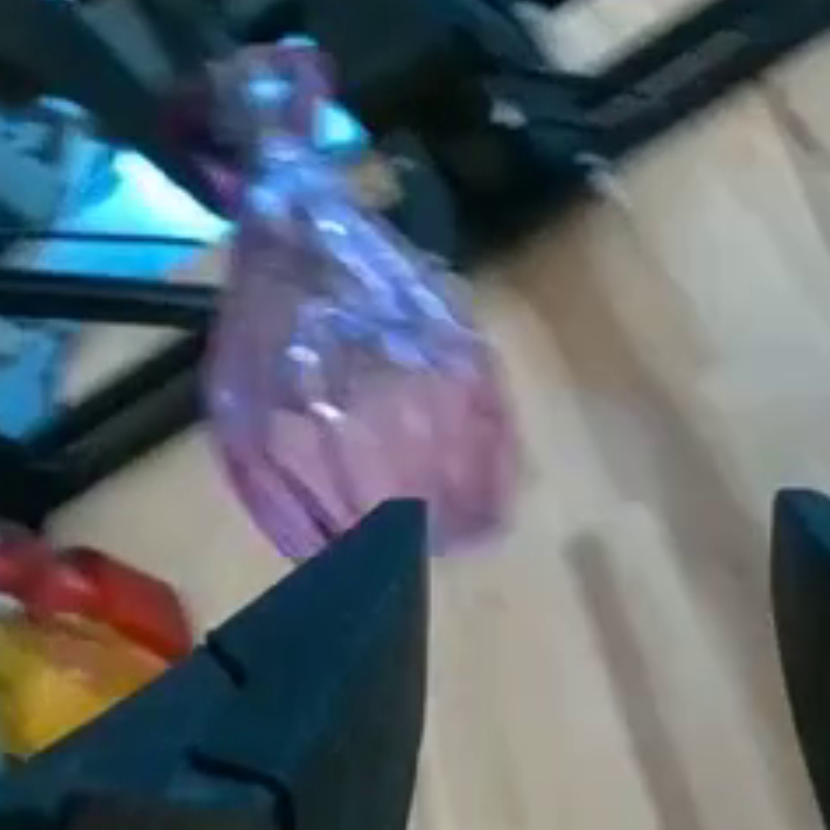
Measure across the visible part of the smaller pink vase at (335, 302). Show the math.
Actual size ≈ 5.1 cm
Endpoints: (214, 334), (447, 273)
Apparent size = √((447 − 214)² + (334 − 273)²) = 241 px
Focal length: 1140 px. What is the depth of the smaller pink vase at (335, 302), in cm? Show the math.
Depth = focal length × actual size ÷ apparent size = 1140 × 5.1 ÷ 241 = 24.1 cm
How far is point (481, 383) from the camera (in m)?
0.246
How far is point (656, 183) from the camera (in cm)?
63.2
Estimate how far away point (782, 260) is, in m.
0.550
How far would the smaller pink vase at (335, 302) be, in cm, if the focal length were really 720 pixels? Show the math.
Depth = focal length × actual size ÷ apparent size = 720 × 5.1 ÷ 241 = 15.2 cm
